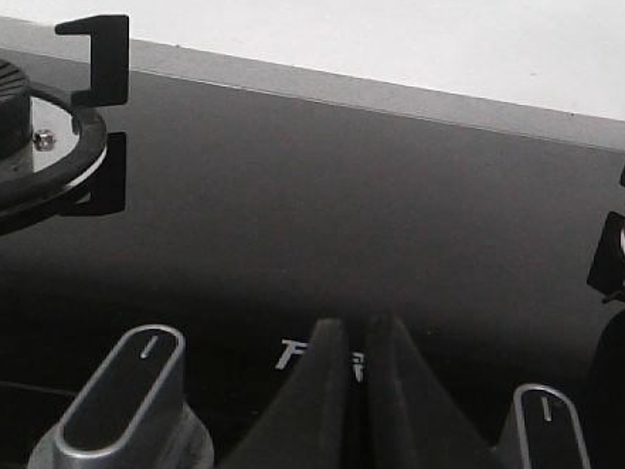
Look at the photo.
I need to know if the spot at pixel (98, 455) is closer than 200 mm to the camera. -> yes
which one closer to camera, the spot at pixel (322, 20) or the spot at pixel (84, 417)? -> the spot at pixel (84, 417)
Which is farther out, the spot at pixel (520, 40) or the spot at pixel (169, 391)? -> the spot at pixel (520, 40)
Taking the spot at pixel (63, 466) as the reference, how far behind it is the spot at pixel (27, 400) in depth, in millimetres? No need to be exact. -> about 70 mm
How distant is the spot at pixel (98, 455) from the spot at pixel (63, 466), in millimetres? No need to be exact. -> about 7 mm
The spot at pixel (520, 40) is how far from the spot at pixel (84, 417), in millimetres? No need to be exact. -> about 468 mm
